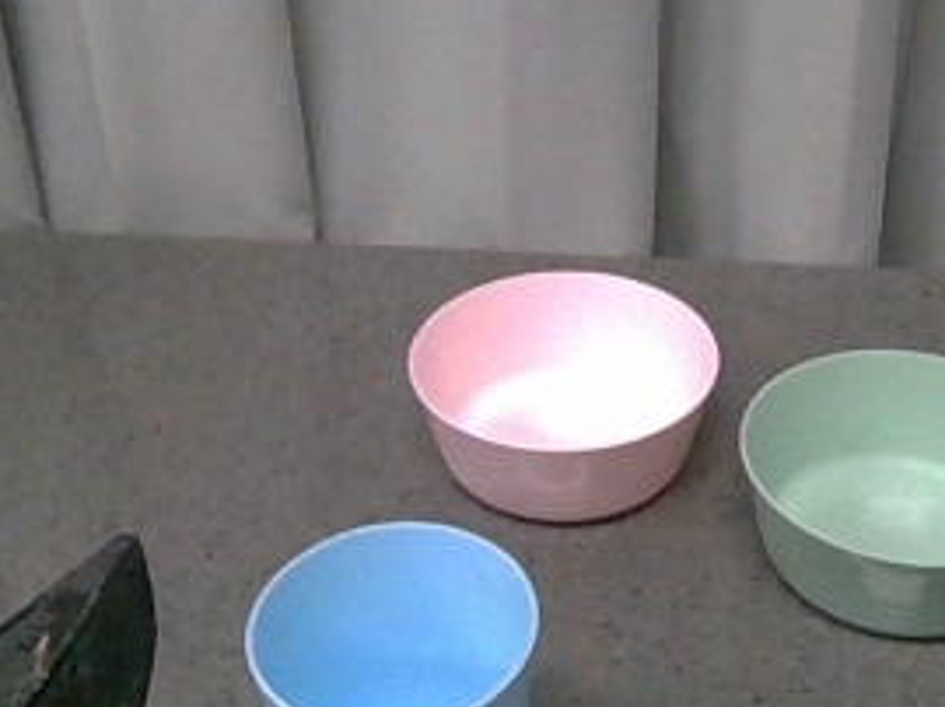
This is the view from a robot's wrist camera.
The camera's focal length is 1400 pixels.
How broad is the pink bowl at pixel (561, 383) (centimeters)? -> 11.2 centimeters
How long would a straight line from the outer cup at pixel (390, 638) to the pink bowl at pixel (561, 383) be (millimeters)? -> 191 millimeters
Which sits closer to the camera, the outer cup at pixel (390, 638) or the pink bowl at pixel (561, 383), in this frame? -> The outer cup
